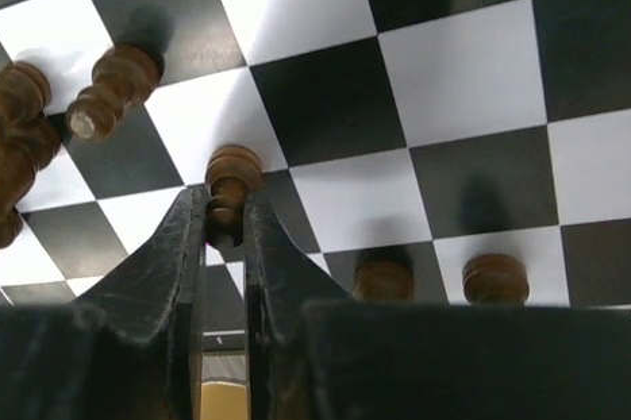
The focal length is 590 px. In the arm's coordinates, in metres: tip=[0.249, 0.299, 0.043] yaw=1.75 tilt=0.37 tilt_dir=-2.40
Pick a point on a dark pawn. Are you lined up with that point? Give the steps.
Dark pawn: pixel (124, 76)
Going straight down, the gripper lands at: (224, 205)
Offset right in the picture ≈ -0.025 m
Offset up in the picture ≈ 0.031 m
Picture right, in the arm's axes = (cos(yaw), sin(yaw)) = (cos(1.75), sin(1.75)) = (-0.178, 0.984)
Picture up, in the arm's axes = (-sin(yaw), cos(yaw)) = (-0.984, -0.178)
Move = offset right × picture right + offset up × picture up = -0.025 × (-0.178, 0.984) + 0.031 × (-0.984, -0.178) = (-0.026, -0.030) m
Goal = tip + move = (0.249, 0.299) + (-0.026, -0.030) = (0.223, 0.269) m
Distance to move = √((-0.026)² + (-0.030)²) = 0.040 m
Lined up (within 0.02 m)? 0.040 ≥ 0.02, so no
